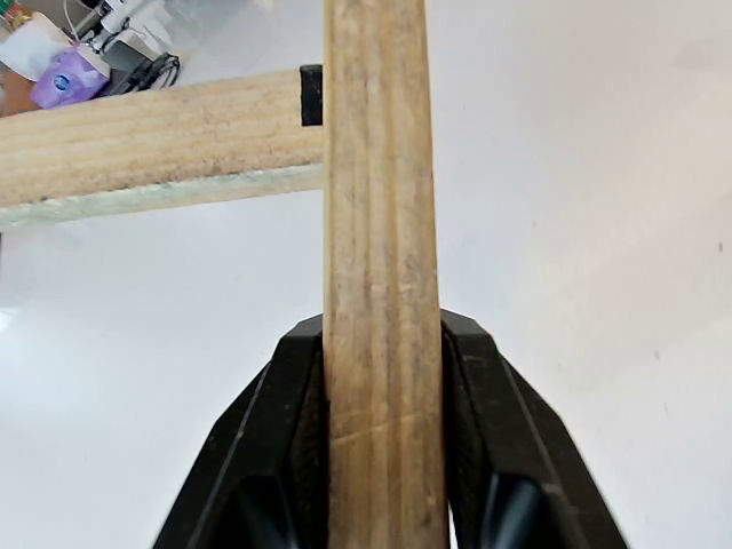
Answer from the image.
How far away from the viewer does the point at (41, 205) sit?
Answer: The depth is 9.5cm.
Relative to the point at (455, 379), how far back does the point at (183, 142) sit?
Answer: Depth difference is 2.6cm.
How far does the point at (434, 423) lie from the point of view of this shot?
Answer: 6.6cm, roughly.
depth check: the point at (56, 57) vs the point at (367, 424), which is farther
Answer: The point at (56, 57) is more distant.
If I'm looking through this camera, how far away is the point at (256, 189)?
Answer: Roughly 9.4cm.
